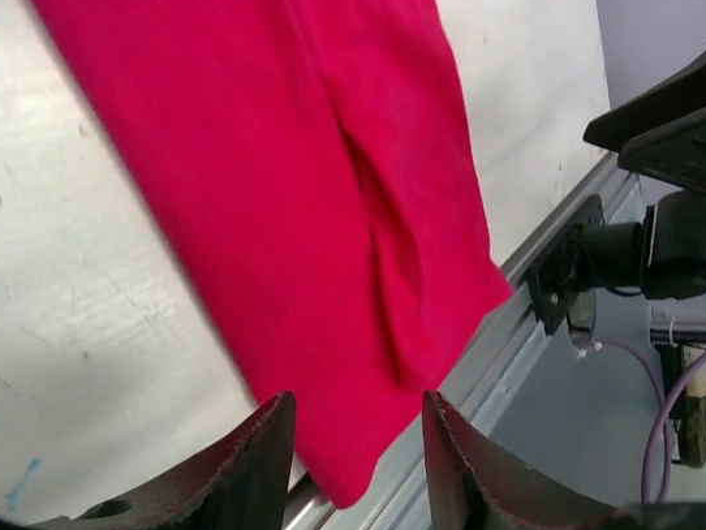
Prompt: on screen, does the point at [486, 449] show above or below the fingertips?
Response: below

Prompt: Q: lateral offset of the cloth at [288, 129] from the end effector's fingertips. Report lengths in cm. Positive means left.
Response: 3.6

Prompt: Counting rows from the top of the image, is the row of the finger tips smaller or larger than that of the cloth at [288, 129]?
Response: larger

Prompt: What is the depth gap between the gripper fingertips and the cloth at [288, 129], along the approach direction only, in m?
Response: 0.135

